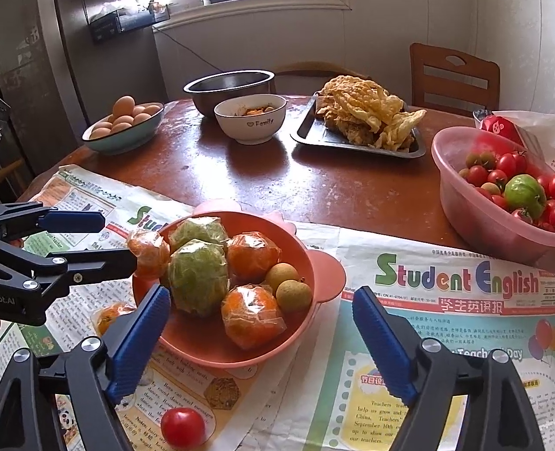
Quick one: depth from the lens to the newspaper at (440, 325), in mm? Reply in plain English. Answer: The camera is separated from the newspaper at (440, 325) by 177 mm.
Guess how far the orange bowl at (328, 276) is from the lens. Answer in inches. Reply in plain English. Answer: The range from the camera to the orange bowl at (328, 276) is 7.6 in.
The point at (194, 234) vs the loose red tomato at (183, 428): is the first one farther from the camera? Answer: Yes
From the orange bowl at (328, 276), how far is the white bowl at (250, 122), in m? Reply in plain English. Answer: The white bowl at (250, 122) lies at a distance from the orange bowl at (328, 276) of about 0.258 m.
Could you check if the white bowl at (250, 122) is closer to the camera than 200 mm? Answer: No
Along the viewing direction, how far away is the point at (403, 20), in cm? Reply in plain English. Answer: The camera is separated from the point at (403, 20) by 82.1 cm.
